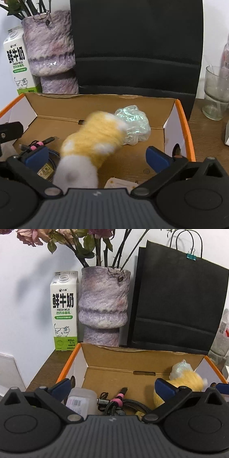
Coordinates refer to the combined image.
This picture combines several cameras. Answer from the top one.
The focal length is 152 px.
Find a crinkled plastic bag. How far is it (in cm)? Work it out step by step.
Position in the image: (135, 125)
Opposite edges: (127, 106), (139, 141)
Size in pixels = sqrt((139 - 127)**2 + (141 - 106)**2) = 37 px
Real size ~ 6.1 cm
Depth = focal length * real size / size in pixels = 152 * 6.1 / 37 = 25.1 cm
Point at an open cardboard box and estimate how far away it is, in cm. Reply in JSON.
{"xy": [181, 121], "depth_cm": 19.6}
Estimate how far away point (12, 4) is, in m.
0.243
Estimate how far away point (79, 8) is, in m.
0.245
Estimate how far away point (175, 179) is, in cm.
6.8
